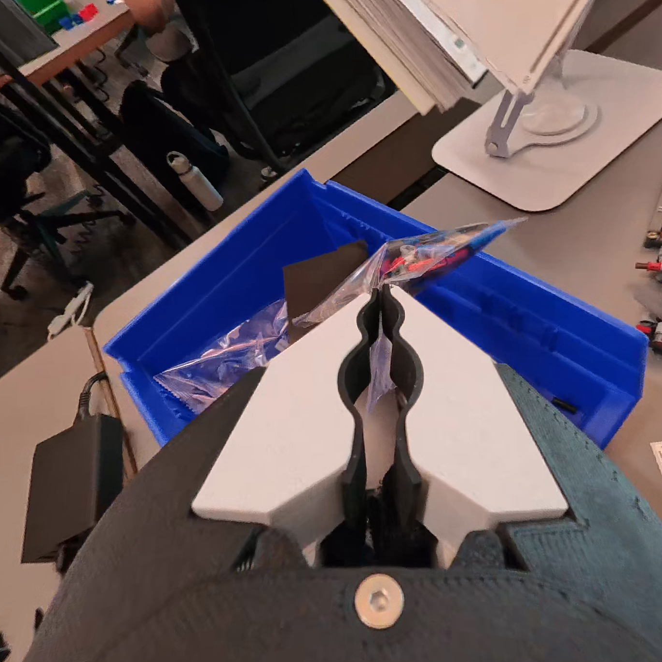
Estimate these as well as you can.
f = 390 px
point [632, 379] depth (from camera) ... 19 cm
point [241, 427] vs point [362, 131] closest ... Point [241, 427]
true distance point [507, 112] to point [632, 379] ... 27 cm
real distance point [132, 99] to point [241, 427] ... 210 cm
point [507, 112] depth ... 34 cm
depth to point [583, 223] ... 32 cm
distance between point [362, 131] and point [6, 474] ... 54 cm
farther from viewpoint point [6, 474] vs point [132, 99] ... Point [132, 99]
